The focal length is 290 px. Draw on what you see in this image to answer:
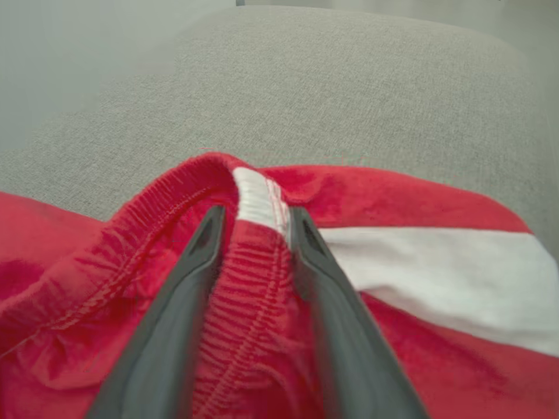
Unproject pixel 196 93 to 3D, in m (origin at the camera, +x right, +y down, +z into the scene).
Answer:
(-0.086, -0.121, 0.284)

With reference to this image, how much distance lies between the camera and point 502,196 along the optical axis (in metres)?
0.21

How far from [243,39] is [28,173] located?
1.026 ft

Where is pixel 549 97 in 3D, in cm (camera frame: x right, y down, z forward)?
(27.2, -11.3, 29.9)

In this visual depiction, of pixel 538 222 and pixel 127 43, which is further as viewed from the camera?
pixel 127 43

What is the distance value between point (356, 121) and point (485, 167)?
102 millimetres

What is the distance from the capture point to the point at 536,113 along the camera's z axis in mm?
263

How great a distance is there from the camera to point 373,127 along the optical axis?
24.7 centimetres

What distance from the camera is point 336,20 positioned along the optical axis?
0.42 meters

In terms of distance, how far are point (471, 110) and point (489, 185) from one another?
0.09 meters

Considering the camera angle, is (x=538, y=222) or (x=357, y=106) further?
(x=357, y=106)

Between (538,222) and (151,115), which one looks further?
(151,115)

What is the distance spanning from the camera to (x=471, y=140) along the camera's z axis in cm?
24.0

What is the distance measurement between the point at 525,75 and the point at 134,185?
391mm

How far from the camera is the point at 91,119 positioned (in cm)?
26.4

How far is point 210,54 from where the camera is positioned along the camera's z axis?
35.1 centimetres

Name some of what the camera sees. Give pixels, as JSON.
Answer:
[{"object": "waistband", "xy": [257, 192]}]

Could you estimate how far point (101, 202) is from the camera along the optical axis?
7.36 inches
